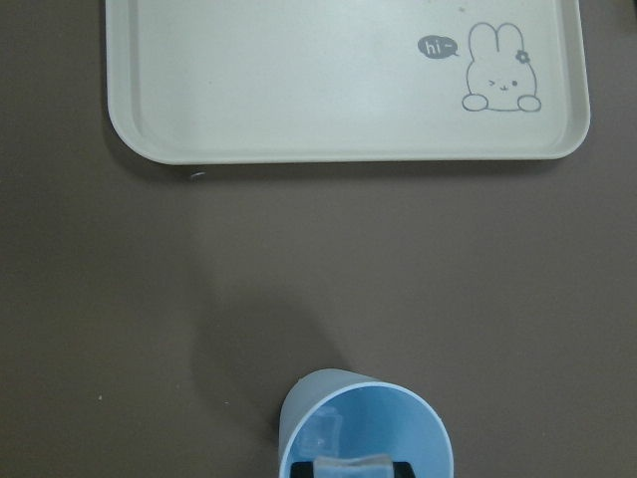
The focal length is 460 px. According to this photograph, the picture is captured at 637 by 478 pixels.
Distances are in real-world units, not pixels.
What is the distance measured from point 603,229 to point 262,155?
0.242 m

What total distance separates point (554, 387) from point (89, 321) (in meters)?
0.292

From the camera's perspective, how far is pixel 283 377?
27.1 centimetres

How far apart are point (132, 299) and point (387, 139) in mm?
180

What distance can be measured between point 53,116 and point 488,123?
26.7 centimetres

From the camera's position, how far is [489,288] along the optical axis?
303 millimetres

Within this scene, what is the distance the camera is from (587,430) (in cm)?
31.0

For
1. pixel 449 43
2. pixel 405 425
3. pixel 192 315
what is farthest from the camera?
pixel 449 43

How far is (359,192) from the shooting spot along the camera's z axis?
0.951 feet

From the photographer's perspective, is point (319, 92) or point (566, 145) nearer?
point (319, 92)

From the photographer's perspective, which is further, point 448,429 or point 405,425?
point 448,429

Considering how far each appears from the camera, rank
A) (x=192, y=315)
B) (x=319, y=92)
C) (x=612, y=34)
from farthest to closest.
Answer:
(x=612, y=34), (x=319, y=92), (x=192, y=315)

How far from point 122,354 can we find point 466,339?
8.14 inches

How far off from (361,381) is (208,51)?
207 mm

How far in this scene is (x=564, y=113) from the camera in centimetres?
32.4

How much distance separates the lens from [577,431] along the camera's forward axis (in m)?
0.308

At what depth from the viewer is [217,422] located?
0.262 m

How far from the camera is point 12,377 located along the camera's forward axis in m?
0.242

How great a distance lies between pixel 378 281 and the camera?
0.288 m

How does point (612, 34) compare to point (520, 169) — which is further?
point (612, 34)

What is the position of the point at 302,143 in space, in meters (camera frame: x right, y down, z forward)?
(-0.010, -0.058, 0.283)

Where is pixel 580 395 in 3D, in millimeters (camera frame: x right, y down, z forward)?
(177, 106, 311)

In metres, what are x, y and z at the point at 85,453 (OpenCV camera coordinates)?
(-0.125, 0.115, 0.246)
